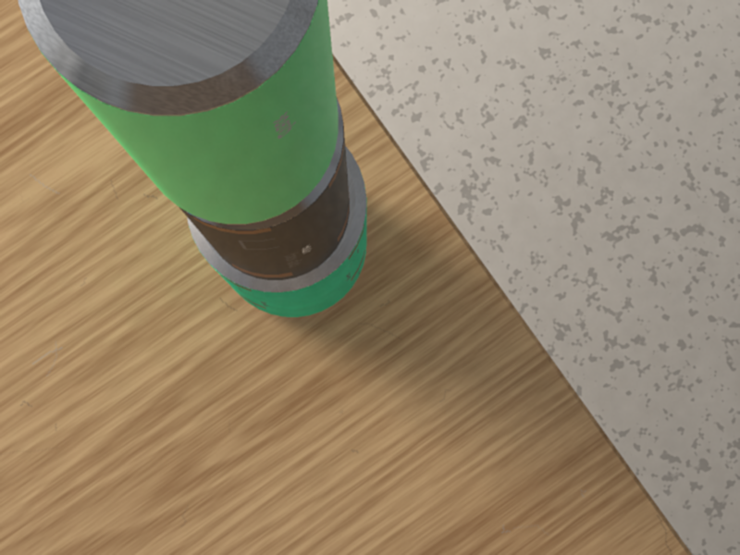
### How far from pixel (453, 525) is the can at (204, 93)? A rough figure will do. Write numbers in words.
forty-one centimetres

### Depth estimate for the can at (204, 93), please. A rough figure will do. Write numbers in words.
twenty-three centimetres

### Work out how far pixel (686, 16) is from the camera's viewpoint. A rough figure will do. Write numbers in words.
one hundred thirty-two centimetres

### What's the z-distance of pixel (351, 217) from the camera? A rough figure will do. Write numbers in words.
fifty centimetres

### If I'm looking through this camera, how far away is pixel (453, 525)? A rough figure will do. Write numbers in words.
sixty-one centimetres

### Depth to pixel (351, 363), please. A rough figure will do. Write numbers in words.
sixty-two centimetres

